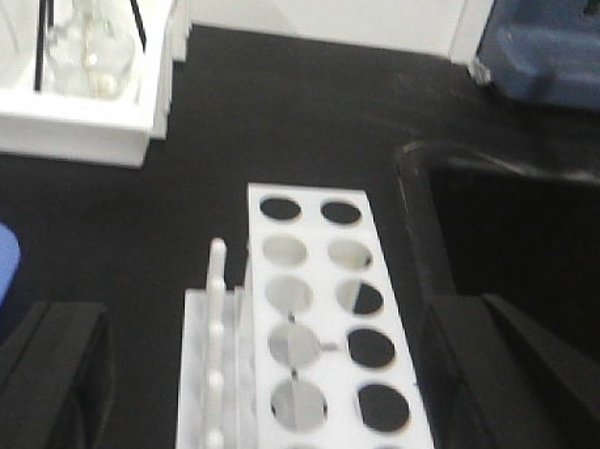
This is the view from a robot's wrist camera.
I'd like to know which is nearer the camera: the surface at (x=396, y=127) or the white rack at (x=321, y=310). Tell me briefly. Closer: the white rack at (x=321, y=310)
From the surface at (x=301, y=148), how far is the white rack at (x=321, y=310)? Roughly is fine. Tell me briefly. approx 28 cm
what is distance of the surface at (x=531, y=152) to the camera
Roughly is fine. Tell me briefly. About 61 cm from the camera.
